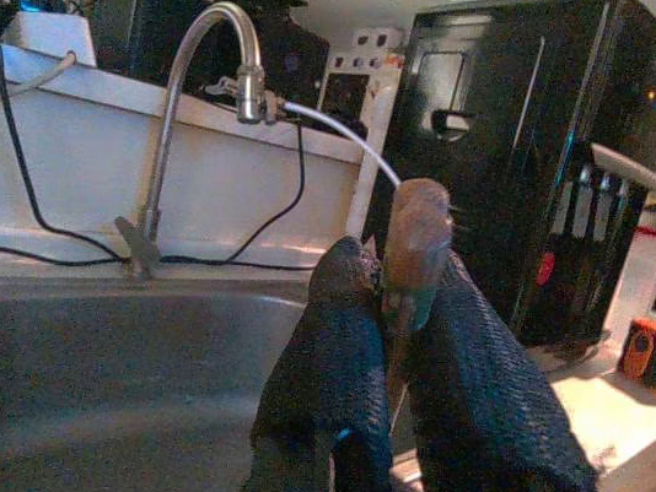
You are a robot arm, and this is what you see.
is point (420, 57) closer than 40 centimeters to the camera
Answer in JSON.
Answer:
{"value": false}
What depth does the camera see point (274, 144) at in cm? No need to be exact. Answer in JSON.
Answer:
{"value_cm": 74}
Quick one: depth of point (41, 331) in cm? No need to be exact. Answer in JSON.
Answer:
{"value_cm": 53}
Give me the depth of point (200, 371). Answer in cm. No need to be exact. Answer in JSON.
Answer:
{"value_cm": 66}
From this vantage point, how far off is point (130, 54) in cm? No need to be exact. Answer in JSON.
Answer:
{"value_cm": 67}
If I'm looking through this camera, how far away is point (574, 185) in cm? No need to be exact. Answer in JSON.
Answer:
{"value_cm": 59}
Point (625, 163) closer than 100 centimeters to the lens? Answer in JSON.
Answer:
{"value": true}
